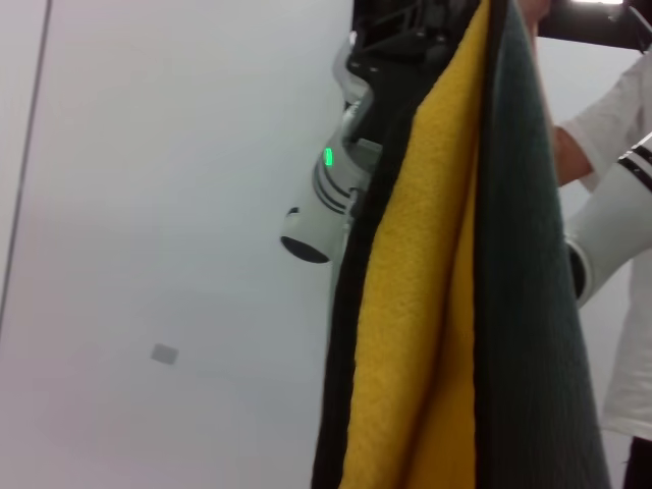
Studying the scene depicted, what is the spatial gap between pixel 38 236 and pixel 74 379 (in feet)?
0.576

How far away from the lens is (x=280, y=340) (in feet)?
2.578

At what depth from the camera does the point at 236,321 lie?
0.778m

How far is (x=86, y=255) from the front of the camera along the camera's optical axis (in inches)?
29.79

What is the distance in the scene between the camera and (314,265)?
0.806 m

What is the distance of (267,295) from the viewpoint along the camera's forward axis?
0.788 m

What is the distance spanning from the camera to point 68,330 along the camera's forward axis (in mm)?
745

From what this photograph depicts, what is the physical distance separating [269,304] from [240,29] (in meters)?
0.360

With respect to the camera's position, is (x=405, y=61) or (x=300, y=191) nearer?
(x=405, y=61)

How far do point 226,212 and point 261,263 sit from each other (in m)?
0.079

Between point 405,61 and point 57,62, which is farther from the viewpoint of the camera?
point 57,62

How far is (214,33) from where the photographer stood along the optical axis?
2.651 feet

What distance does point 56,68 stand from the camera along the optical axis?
772mm

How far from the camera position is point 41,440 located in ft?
2.388

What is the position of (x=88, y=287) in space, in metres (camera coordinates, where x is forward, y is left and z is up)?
(0.753, 0.279, -0.049)

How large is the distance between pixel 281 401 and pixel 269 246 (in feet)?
0.646

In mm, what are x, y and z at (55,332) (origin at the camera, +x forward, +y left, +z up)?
(742, 312, -101)

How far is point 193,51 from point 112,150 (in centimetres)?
16.4

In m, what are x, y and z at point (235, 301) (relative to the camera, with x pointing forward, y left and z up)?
(0.781, 0.105, -0.068)

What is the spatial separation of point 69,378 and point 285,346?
0.846 feet
